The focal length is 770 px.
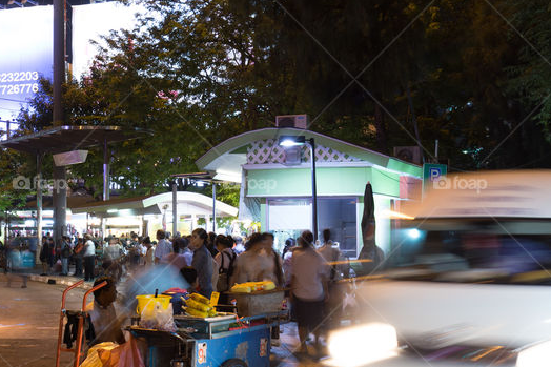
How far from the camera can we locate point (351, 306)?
13226mm

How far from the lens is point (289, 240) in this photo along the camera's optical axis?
1991 centimetres

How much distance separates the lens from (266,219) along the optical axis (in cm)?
2228

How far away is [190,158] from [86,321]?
23956mm

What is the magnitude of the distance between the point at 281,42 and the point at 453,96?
27.6 ft

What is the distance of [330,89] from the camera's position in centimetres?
2135

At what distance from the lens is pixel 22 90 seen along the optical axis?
5682 cm

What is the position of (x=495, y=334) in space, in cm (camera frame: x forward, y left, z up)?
(574, -161, -111)

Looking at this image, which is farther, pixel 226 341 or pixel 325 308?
pixel 325 308

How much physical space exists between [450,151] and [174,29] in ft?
37.1

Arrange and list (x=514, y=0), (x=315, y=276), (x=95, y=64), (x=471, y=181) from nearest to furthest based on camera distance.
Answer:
(x=471, y=181) → (x=315, y=276) → (x=514, y=0) → (x=95, y=64)

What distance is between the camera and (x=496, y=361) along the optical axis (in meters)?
5.62

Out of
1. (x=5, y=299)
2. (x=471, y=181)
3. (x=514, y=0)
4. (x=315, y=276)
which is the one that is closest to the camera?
(x=471, y=181)

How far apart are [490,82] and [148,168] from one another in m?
16.6

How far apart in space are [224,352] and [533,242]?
2759 millimetres

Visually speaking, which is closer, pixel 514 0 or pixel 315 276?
pixel 315 276

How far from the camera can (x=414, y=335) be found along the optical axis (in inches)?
239

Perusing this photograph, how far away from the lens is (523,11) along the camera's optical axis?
12306 millimetres

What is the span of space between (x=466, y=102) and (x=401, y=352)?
2296cm

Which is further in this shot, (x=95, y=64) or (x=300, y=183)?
(x=95, y=64)

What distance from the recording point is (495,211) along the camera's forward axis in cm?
679

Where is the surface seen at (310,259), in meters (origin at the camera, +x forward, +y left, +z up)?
(10.07, -0.46, -0.99)

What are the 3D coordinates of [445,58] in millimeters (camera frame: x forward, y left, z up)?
(22669, -4873, 3597)
